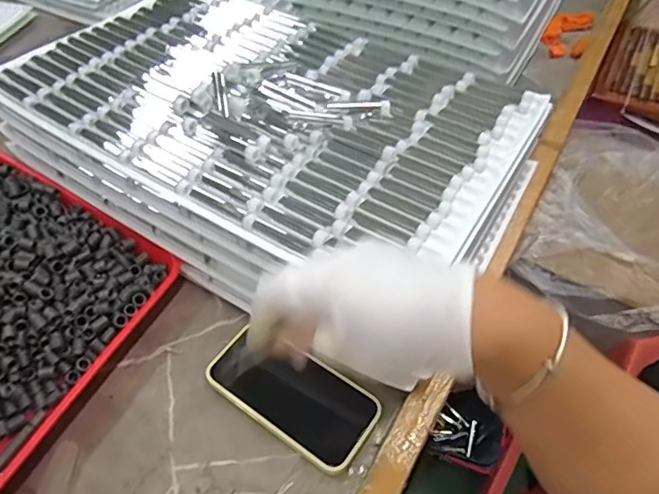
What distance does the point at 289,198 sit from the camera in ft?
1.416

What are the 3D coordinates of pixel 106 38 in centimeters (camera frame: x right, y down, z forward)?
(-25.3, -23.6, 57.6)

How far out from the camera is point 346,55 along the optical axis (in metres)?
0.579

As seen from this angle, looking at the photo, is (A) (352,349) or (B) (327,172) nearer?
(A) (352,349)

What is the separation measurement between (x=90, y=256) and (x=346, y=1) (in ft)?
1.531

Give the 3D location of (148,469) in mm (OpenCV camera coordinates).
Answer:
(-150, 185, 412)

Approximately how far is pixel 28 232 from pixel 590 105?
111.1cm

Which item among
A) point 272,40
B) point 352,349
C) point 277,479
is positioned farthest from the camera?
point 272,40

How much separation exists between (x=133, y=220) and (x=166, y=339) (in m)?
0.122

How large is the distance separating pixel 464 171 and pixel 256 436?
0.969 ft

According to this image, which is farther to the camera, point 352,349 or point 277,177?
point 277,177

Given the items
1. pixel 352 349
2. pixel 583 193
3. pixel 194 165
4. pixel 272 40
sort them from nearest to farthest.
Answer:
pixel 352 349
pixel 194 165
pixel 272 40
pixel 583 193

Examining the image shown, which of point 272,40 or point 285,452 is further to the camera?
point 272,40

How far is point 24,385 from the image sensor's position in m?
0.433

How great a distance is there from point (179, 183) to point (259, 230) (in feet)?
0.286

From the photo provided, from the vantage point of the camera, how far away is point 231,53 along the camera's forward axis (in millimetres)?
574

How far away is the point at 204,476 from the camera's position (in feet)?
1.345

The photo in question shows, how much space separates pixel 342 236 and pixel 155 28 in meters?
0.376

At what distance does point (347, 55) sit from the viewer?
1.902 ft

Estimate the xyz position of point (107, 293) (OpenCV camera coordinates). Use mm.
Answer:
(-210, 44, 471)

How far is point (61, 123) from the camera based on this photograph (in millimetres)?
470

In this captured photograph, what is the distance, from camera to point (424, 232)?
414 mm

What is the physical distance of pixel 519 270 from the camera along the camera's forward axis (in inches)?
32.87
